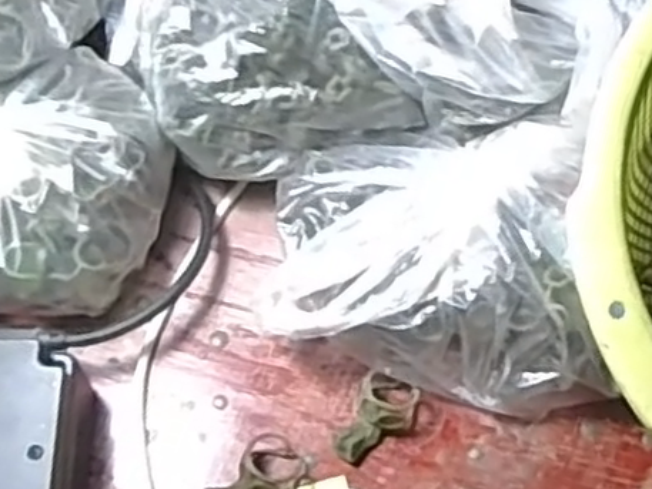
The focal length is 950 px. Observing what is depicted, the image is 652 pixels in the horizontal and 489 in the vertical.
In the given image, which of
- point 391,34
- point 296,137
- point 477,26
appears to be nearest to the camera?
point 477,26

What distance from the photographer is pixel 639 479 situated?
0.349m

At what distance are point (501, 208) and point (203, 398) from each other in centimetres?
13.4

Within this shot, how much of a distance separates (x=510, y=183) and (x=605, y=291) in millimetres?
92

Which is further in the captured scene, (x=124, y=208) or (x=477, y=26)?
(x=124, y=208)

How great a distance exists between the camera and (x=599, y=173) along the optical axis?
25.5 centimetres

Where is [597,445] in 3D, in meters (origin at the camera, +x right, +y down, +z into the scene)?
(0.104, 0.077, 0.355)

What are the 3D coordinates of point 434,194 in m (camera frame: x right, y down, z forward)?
(0.040, -0.018, 0.344)

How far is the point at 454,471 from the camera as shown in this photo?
0.353 meters

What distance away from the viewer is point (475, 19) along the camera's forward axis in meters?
0.301

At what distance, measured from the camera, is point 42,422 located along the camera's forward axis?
312mm

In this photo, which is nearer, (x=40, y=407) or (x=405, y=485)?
(x=40, y=407)

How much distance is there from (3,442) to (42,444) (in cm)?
1.2

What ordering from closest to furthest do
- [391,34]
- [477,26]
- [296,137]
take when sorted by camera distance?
[477,26], [391,34], [296,137]

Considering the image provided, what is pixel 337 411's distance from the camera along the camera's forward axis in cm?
36.4

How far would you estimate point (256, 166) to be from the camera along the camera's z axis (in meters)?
0.369

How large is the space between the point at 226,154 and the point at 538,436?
6.32 inches

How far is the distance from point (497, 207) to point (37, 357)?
0.543ft

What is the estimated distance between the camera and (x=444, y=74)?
1.076 feet

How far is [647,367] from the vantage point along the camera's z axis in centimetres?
24.1

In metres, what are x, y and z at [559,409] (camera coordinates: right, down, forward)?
(0.091, 0.064, 0.359)

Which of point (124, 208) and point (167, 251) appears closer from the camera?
point (124, 208)
